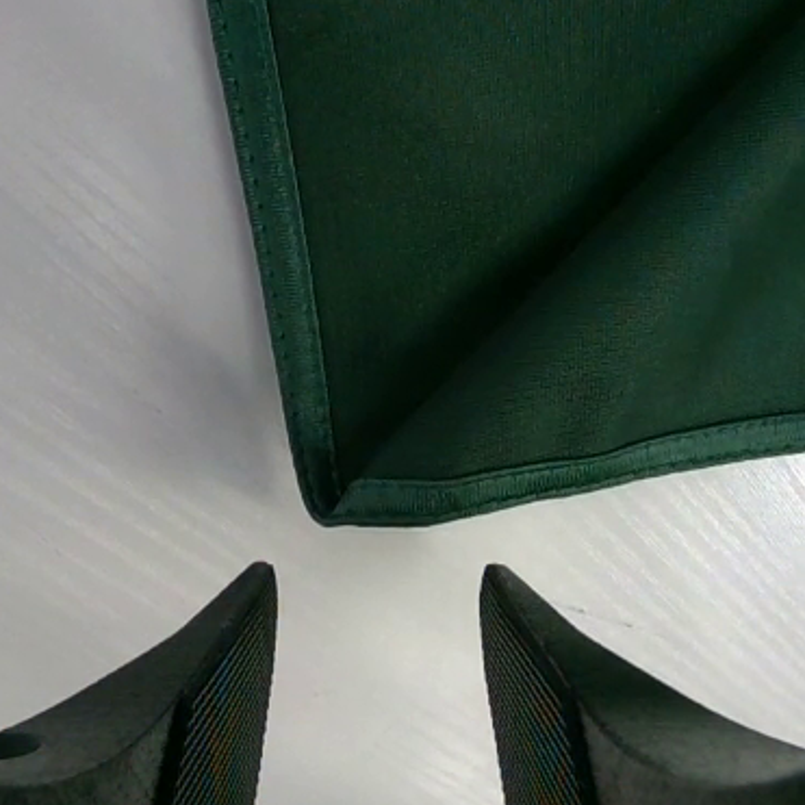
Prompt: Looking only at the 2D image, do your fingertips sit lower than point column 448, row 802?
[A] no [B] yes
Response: [A]

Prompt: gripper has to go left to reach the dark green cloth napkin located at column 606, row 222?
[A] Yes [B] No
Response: [B]

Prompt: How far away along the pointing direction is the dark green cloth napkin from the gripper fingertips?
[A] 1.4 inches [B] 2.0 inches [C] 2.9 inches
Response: [A]

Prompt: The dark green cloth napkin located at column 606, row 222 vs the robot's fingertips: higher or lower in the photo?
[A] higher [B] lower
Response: [A]

